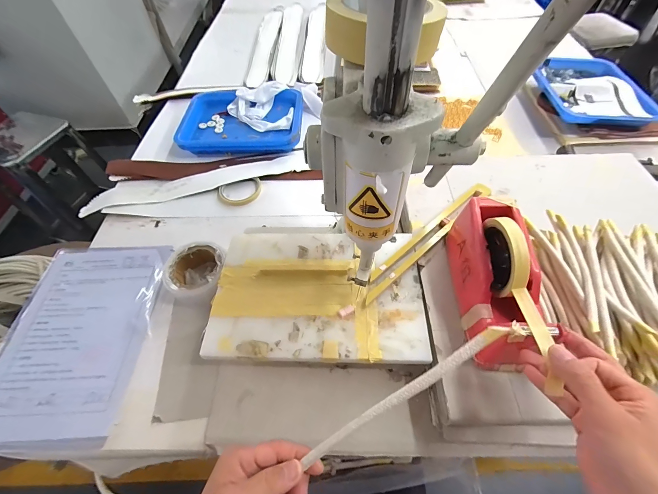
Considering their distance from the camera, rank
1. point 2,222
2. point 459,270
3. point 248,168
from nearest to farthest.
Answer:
point 459,270
point 248,168
point 2,222

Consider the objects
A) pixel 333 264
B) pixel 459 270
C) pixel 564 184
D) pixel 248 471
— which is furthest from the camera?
pixel 564 184

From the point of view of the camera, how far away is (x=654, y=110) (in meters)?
0.640

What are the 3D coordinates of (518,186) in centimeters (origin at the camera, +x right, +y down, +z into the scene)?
(33.5, -10.6, 53.0)

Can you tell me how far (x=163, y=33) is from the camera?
1.825m

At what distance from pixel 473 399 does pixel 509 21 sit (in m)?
1.158

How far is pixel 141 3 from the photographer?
1.633m

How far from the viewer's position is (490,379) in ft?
1.172

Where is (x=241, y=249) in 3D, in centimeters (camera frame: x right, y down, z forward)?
(-13.8, 0.4, 47.2)

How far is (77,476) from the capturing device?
898 millimetres

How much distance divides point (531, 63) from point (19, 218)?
5.918 ft

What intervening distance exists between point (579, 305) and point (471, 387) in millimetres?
164

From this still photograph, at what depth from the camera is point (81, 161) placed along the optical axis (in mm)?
1564

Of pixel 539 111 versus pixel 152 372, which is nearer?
pixel 152 372

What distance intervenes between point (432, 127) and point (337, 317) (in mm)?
276

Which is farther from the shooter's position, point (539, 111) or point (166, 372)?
point (539, 111)

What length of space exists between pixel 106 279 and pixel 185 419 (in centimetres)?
28.0

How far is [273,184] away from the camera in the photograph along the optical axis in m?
0.627

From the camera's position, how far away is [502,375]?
0.360 m

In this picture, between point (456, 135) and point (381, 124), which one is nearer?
point (381, 124)

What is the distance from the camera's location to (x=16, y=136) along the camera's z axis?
1.123 metres

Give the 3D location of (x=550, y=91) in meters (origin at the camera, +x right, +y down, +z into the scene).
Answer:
(0.511, -0.358, 0.690)

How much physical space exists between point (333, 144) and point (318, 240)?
254 mm
